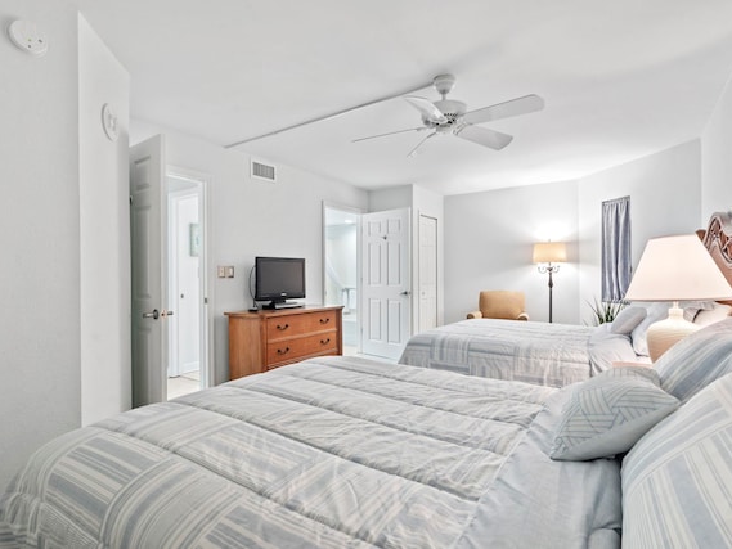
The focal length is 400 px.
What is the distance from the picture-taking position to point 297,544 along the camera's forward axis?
2.39 feet

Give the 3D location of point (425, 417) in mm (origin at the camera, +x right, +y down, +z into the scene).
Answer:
(197, 475, 1328)

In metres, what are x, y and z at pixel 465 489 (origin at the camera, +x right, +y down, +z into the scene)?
(0.22, 0.48, 0.90)

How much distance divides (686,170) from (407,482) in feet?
14.5

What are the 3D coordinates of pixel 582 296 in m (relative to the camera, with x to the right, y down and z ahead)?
(2.84, 0.29, 5.25)

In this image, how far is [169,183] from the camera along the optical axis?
4505 mm

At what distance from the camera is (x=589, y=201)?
5.12 meters

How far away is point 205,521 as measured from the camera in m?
0.80

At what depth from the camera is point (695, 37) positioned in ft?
7.02

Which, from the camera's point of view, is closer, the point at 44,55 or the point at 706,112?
the point at 44,55

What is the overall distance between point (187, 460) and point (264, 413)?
0.35 m

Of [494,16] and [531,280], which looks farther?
[531,280]

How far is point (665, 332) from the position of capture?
2078 mm

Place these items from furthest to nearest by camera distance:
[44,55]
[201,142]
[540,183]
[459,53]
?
[540,183]
[201,142]
[459,53]
[44,55]

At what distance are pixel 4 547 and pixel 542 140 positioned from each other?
4.25m

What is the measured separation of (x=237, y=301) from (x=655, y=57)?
3.77m

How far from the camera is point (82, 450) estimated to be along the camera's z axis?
111cm

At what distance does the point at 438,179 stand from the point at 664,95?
107 inches

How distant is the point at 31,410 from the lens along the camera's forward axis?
5.92 feet

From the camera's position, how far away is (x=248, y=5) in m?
1.89

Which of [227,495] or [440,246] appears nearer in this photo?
[227,495]

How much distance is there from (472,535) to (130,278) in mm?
2779

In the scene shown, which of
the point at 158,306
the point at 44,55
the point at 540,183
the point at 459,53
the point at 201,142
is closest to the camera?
the point at 44,55
